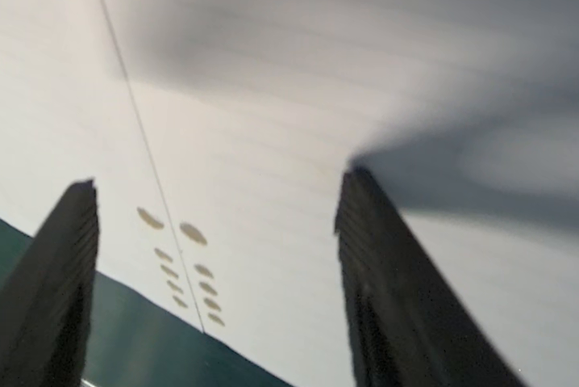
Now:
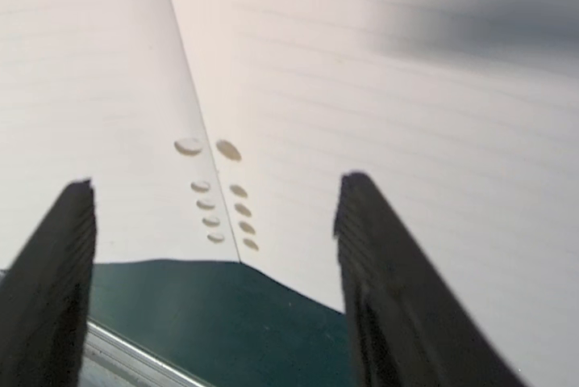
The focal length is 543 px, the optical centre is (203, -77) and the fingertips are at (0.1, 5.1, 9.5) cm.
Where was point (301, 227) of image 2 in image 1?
[264, 313]
